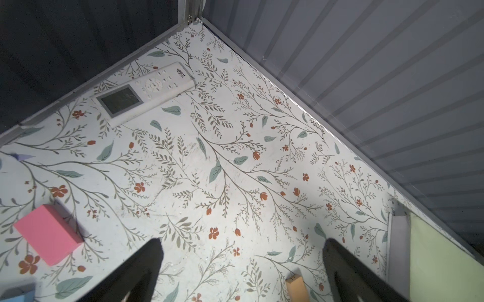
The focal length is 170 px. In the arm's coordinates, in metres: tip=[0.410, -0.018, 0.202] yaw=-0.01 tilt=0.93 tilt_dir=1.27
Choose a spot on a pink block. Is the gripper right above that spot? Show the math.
Pink block: at (48, 235)
Spot straight below the gripper: (197, 235)
Error right in the picture ~ -0.166 m
Error up in the picture ~ 0.001 m
Picture right, in the arm's axes = (cos(yaw), sin(yaw)) = (cos(-0.01), sin(-0.01)) = (1.000, -0.010)
Picture up, in the arm's axes = (-sin(yaw), cos(yaw)) = (0.010, 1.000)
Move = error right * picture right + error up * picture up = -0.166 * (1.000, -0.010) + 0.001 * (0.010, 1.000) = (-0.166, 0.003) m
Target = tip + move = (0.410, -0.018) + (-0.166, 0.003) = (0.244, -0.015) m
Length of the move = sqrt((-0.166)**2 + 0.003**2) = 0.166 m
Lined up (within 0.02 m)? 0.166 >= 0.02, so no
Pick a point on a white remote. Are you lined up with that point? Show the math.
White remote: at (146, 91)
Spot straight below the gripper: (197, 235)
Error right in the picture ~ -0.106 m
Error up in the picture ~ 0.203 m
Picture right, in the arm's axes = (cos(yaw), sin(yaw)) = (cos(-0.01), sin(-0.01)) = (1.000, -0.010)
Picture up, in the arm's axes = (-sin(yaw), cos(yaw)) = (0.010, 1.000)
Move = error right * picture right + error up * picture up = -0.106 * (1.000, -0.010) + 0.203 * (0.010, 1.000) = (-0.104, 0.204) m
Target = tip + move = (0.410, -0.018) + (-0.104, 0.204) = (0.306, 0.186) m
Length of the move = sqrt((-0.104)**2 + 0.204**2) = 0.229 m
Lined up (within 0.02 m)? 0.229 >= 0.02, so no
